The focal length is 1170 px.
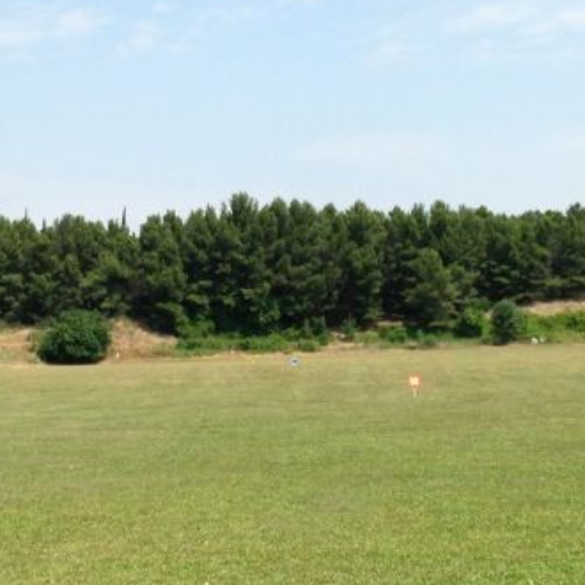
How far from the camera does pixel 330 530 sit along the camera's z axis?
16.5 meters

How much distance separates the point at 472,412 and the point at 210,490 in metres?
15.8

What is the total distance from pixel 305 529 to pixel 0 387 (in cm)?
4017

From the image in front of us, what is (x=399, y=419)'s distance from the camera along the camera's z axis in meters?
33.3

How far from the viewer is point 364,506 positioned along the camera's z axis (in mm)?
18550

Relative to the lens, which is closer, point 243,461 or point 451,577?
point 451,577

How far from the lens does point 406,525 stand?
1671 centimetres

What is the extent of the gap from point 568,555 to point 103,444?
17058mm

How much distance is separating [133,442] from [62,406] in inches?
533

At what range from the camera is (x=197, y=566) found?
14.3 meters

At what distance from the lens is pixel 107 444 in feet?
95.9

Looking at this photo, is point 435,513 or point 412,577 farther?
point 435,513

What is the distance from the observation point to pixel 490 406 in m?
36.6

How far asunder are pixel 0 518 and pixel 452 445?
11.4 metres

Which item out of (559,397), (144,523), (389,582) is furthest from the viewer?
(559,397)

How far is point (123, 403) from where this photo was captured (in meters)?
43.1

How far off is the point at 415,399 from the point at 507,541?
25.1 m

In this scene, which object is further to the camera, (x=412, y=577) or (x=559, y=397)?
(x=559, y=397)

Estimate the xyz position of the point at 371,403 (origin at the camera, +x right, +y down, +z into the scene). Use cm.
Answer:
(269, 379, 3972)

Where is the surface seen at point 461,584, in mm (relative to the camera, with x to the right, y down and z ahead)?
(1895, 3270, 13034)

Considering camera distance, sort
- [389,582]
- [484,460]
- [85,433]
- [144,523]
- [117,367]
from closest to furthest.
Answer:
[389,582], [144,523], [484,460], [85,433], [117,367]

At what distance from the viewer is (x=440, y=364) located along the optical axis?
64208 millimetres

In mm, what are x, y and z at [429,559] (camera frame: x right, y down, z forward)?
(1696, 3300, 14378)
